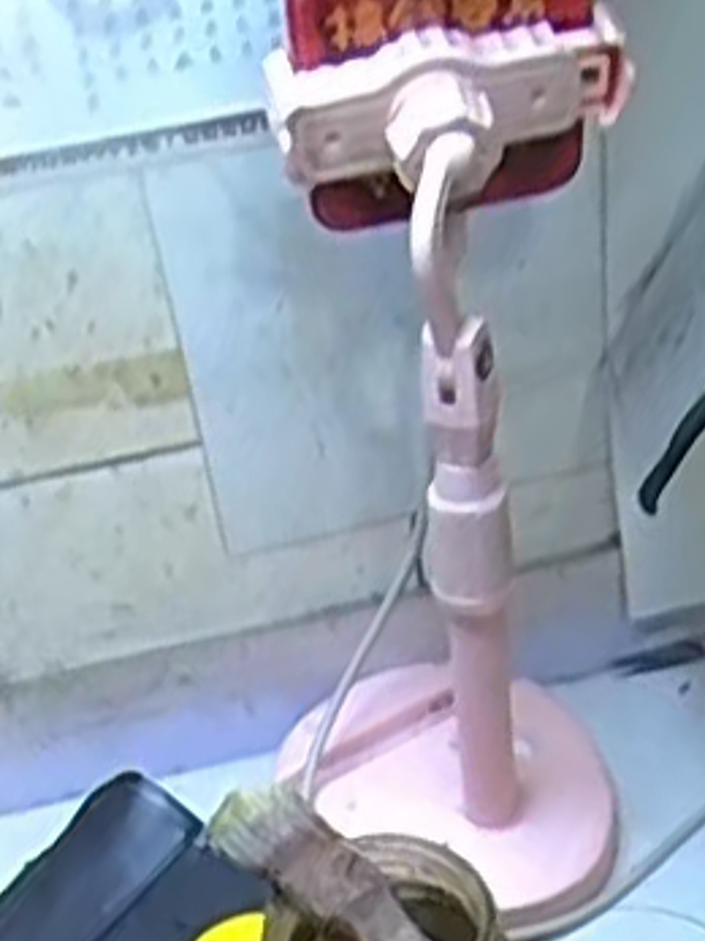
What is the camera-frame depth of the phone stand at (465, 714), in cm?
46.2
